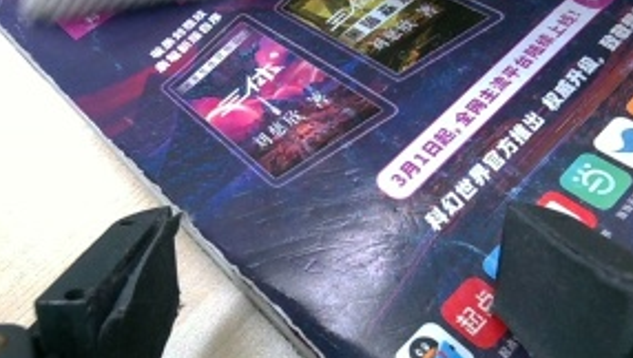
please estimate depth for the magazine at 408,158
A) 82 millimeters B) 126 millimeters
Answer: B
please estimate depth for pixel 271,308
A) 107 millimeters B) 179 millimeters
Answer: A
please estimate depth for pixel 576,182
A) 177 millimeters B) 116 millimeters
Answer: B
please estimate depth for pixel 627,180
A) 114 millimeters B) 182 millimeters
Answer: A
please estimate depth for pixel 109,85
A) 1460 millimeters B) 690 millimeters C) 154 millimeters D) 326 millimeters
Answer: C
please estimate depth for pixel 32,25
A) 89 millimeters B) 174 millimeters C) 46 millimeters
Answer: B
